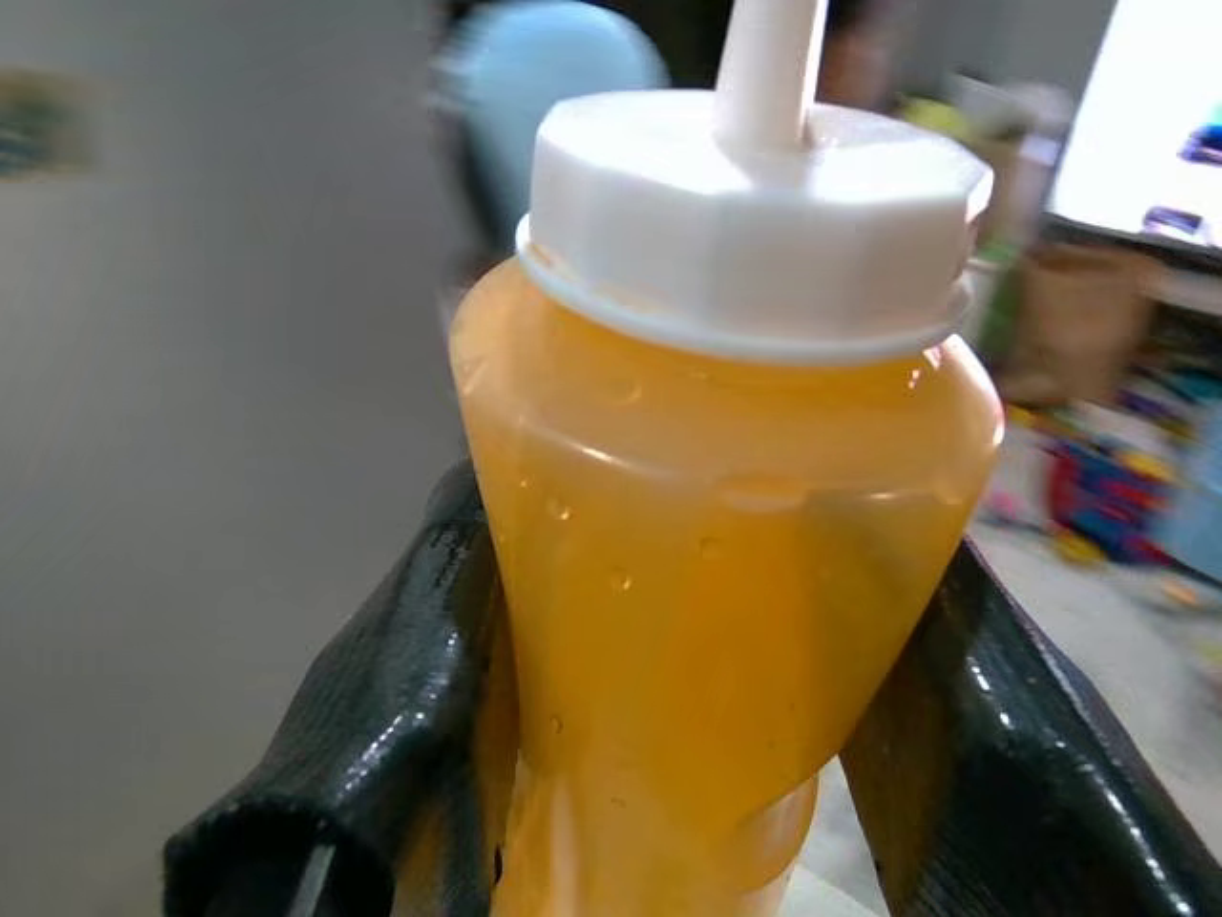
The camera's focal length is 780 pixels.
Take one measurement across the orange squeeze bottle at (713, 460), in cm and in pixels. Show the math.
Real span ≈ 4.2 cm
Endpoints: (476, 473), (997, 445)
Span in pixels = √((997 - 476)² + (473 - 445)²) = 522 px
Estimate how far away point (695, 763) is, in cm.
6.7
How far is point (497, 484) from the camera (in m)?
0.06
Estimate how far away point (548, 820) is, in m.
0.08
